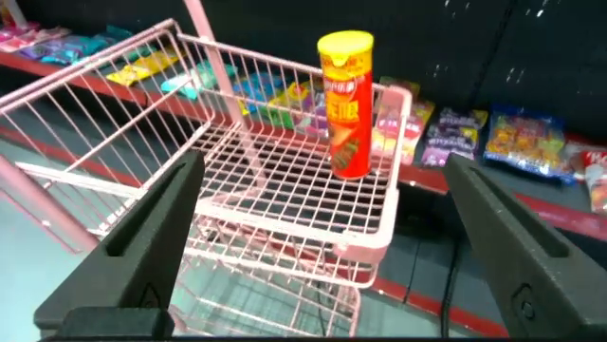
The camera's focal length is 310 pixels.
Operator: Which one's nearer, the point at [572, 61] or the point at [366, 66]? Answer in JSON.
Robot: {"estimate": "point at [366, 66]"}
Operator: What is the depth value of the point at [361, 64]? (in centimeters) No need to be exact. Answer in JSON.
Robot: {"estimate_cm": 38}
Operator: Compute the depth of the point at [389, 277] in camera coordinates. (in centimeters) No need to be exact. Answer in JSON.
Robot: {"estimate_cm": 92}
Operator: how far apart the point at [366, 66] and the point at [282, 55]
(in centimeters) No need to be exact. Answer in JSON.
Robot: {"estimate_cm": 64}
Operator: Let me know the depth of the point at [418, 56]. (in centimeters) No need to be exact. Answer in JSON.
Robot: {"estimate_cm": 81}
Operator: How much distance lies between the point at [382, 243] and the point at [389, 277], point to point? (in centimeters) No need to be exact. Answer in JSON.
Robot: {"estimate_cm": 71}
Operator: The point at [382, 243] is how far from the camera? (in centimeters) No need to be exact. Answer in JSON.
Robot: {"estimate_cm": 28}
